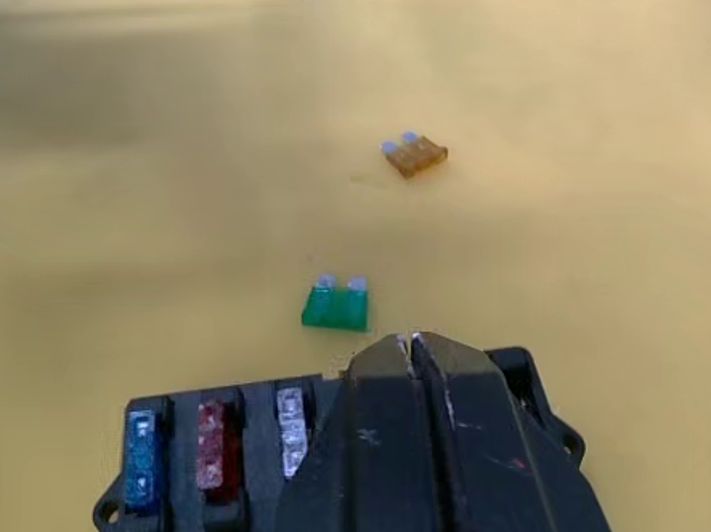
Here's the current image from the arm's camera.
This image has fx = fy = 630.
How much farther than the point at (522, 362) is the amber fuse seen at (413, 156) from the camera (millimeters)?
84 millimeters
depth from camera for the point at (385, 306)
I need it in millimeters.
182 millimeters
From where the camera is, is the point at (474, 84) the more distant one compared to the point at (392, 220)?
Yep
